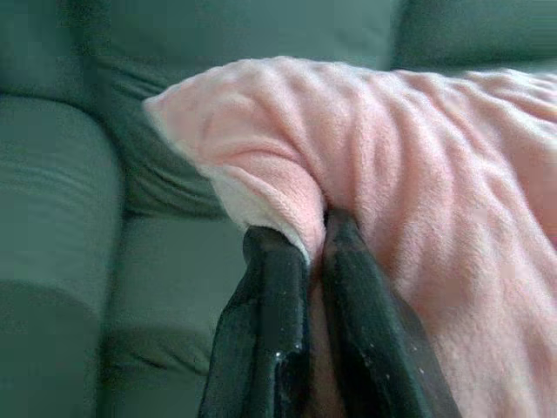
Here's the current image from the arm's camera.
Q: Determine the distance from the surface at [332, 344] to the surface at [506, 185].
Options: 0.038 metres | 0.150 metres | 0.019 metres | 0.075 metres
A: 0.075 metres
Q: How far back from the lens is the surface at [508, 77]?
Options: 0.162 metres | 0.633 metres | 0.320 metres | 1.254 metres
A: 0.162 metres
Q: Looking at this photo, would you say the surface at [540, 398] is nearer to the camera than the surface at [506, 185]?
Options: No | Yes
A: Yes
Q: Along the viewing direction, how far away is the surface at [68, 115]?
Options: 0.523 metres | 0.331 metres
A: 0.523 metres
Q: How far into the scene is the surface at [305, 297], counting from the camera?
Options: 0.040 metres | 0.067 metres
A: 0.067 metres
